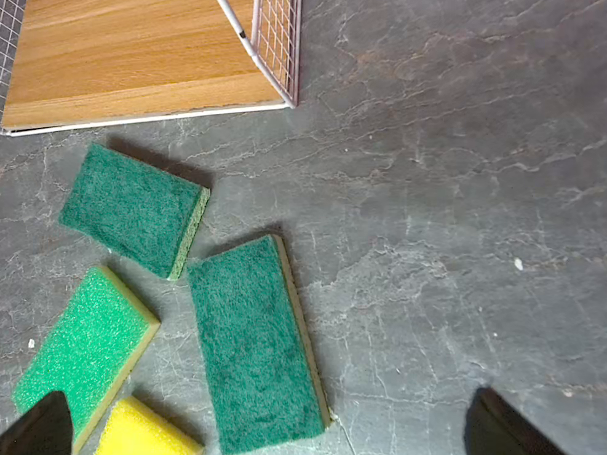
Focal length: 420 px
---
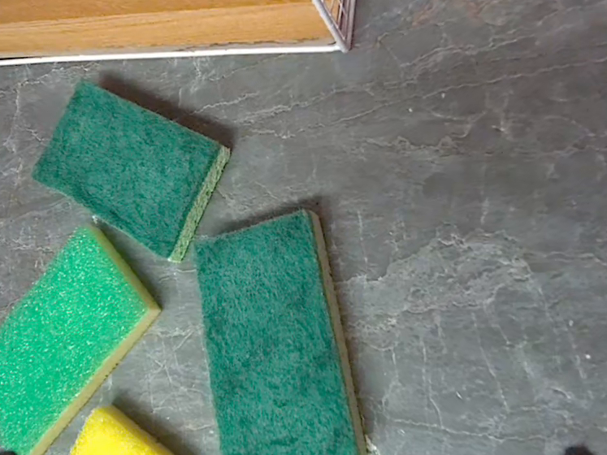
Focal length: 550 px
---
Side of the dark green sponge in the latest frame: left.
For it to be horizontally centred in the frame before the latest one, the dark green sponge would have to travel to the right.
